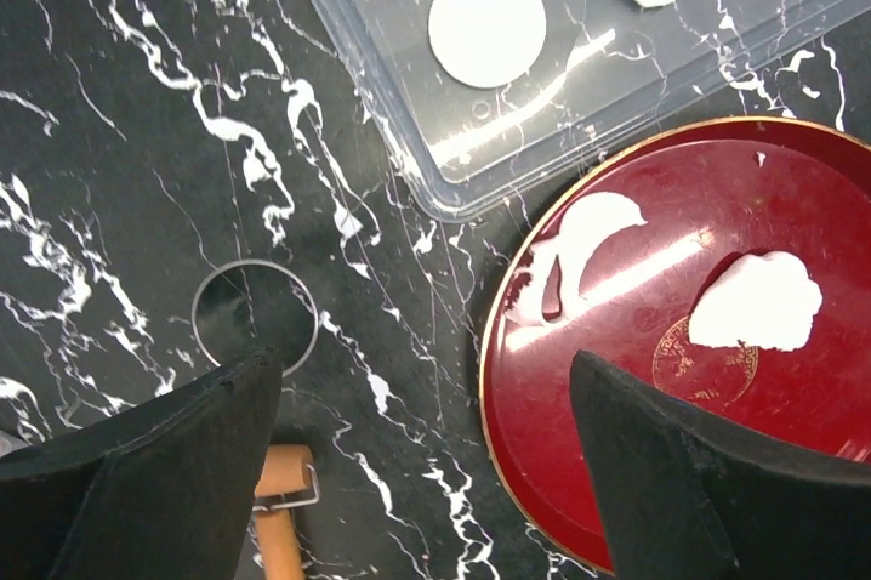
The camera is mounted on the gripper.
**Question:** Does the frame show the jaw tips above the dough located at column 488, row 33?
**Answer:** No.

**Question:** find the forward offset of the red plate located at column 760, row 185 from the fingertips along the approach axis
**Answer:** Approximately 17.2 centimeters.

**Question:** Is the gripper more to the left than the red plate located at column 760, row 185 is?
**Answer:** Yes.

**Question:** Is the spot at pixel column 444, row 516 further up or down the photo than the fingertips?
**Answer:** Down.

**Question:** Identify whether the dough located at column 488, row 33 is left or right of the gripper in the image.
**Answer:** Right.

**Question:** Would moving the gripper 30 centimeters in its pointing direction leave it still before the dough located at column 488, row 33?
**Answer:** No.

